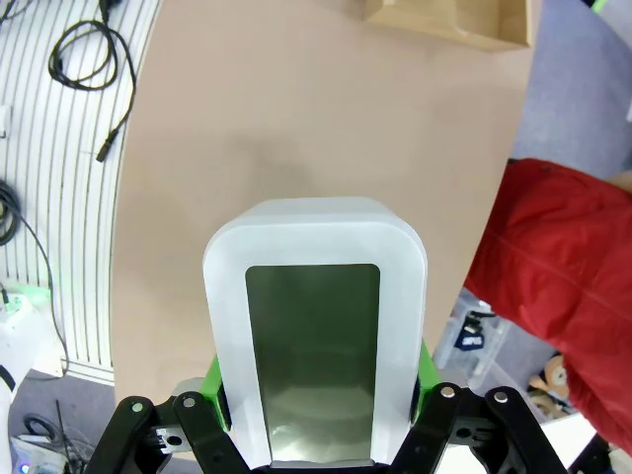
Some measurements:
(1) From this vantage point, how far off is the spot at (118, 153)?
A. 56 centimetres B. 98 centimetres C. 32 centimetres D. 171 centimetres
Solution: A.
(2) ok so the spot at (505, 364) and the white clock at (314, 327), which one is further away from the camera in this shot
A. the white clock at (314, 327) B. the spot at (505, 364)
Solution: B.
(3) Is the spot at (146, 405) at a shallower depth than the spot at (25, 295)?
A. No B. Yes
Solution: B.
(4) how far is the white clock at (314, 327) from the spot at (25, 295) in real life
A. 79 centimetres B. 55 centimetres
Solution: A.
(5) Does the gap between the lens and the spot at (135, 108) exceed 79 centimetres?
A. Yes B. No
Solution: B.
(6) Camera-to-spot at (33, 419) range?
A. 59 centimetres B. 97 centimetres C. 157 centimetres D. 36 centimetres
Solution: C.
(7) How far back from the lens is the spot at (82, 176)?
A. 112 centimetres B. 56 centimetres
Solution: B.
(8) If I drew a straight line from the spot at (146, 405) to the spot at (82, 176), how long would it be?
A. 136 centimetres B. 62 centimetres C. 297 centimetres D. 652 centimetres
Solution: B.
